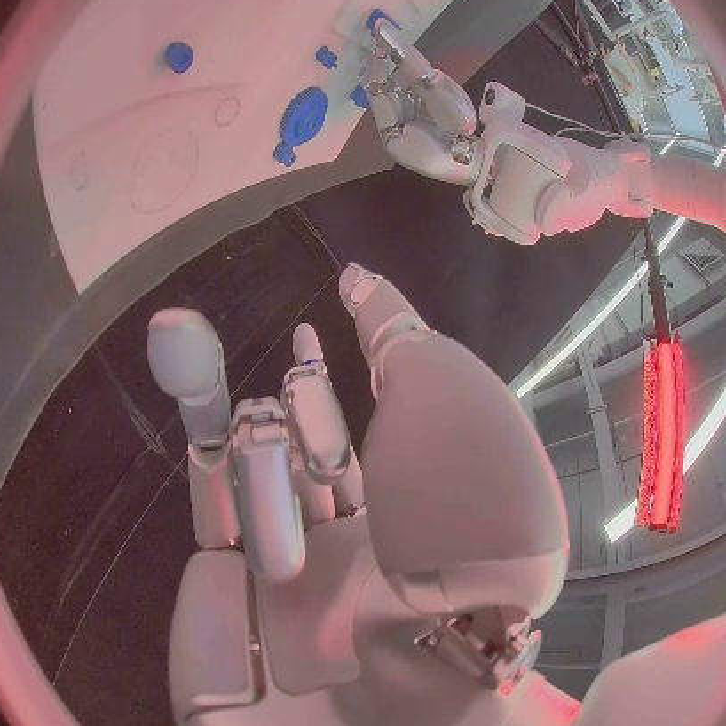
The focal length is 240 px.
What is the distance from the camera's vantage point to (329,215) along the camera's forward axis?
0.964 metres

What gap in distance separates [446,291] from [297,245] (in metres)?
0.682

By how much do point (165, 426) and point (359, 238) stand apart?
0.908 meters

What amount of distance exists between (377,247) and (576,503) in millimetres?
3063

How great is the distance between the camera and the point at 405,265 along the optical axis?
3.387ft

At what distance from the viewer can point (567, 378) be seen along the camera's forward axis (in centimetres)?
199.0

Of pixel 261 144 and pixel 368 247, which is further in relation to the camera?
pixel 368 247

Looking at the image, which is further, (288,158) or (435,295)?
(435,295)

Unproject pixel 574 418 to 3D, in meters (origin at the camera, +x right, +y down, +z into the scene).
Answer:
(2.302, 0.469, 1.946)

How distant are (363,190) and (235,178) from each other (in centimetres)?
84.0

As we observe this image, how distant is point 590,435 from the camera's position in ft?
6.080

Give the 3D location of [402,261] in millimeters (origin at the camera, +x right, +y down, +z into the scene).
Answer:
(173, -366, 1029)

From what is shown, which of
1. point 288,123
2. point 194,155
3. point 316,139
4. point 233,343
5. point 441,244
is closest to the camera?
point 194,155

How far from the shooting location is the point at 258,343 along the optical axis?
773 mm

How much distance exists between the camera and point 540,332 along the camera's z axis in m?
1.029

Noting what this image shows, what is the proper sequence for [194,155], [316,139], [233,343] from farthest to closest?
[233,343]
[316,139]
[194,155]

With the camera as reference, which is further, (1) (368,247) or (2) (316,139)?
(1) (368,247)

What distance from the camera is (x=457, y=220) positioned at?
0.925 m

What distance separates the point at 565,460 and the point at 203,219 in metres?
3.130

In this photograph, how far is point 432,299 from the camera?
3.518 ft

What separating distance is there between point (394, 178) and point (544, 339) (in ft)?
3.218

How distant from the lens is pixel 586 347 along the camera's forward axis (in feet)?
6.238

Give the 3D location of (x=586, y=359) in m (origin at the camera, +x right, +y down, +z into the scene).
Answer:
(2.399, -0.052, 1.872)
